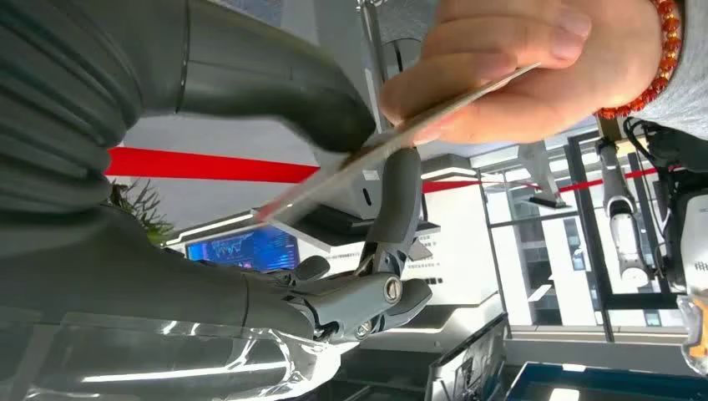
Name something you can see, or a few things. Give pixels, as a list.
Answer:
- card [334, 177]

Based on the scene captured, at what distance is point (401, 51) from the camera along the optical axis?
150.4 centimetres
